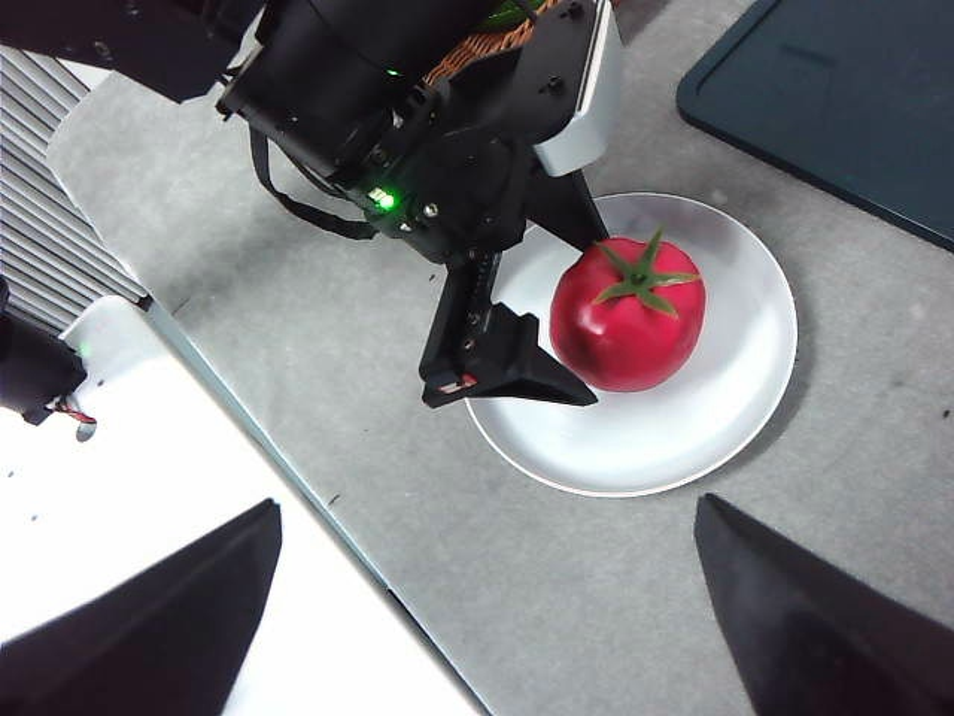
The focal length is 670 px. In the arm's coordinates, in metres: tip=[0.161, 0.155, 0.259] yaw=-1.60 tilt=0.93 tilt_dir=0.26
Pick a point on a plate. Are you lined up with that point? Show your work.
Plate: pixel (670, 440)
Where the gripper would land, going straight down: (665, 649)
Offset right in the image ≈ 0.015 m
Offset up in the image ≈ 0.100 m
Image right, in the arm's axes = (cos(yaw), sin(yaw)) = (cos(-1.60), sin(-1.60)) = (-0.029, -1.000)
Image up, in the arm's axes = (-sin(yaw), cos(yaw)) = (1.000, -0.029)
Move = offset right · image right + offset up · image up = 0.015 · (-0.029, -1.000) + 0.100 · (1.000, -0.029) = (0.100, -0.018) m
Goal = tip + move = (0.161, 0.155) + (0.100, -0.018) = (0.261, 0.137) m
Length of the move = √(0.100² + (-0.018)²) = 0.102 m
Lined up (within 0.02 m)? 0.102 ≥ 0.02, so no
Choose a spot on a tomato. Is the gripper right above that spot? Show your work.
Tomato: pixel (626, 318)
Where the gripper would land, going straight down: (665, 649)
Offset right in the image ≈ 0.009 m, ignoring height (the point only appears left of the landing spot because of the viewpoint)
Offset up in the image ≈ 0.129 m
Image right, in the arm's axes = (cos(yaw), sin(yaw)) = (cos(-1.60), sin(-1.60)) = (-0.029, -1.000)
Image up, in the arm's axes = (-sin(yaw), cos(yaw)) = (1.000, -0.029)
Move = offset right · image right + offset up · image up = 0.009 · (-0.029, -1.000) + 0.129 · (1.000, -0.029) = (0.129, -0.013) m
Goal = tip + move = (0.161, 0.155) + (0.129, -0.013) = (0.290, 0.142) m
Length of the move = √(0.129² + (-0.013)²) = 0.130 m
Lined up (within 0.02 m)? 0.130 ≥ 0.02, so no
